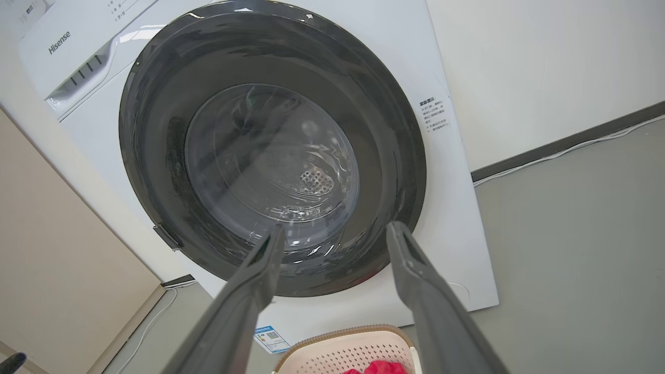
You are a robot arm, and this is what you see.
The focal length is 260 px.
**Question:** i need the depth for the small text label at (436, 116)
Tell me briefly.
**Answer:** Estimated at 37.0 centimetres.

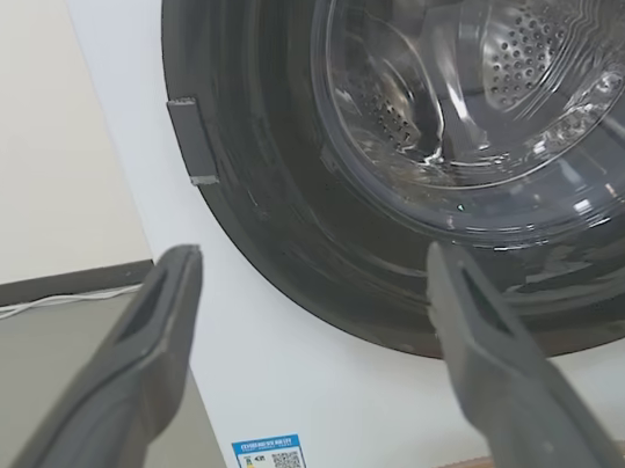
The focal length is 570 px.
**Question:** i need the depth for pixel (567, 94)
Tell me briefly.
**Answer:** Estimated at 46.0 centimetres.

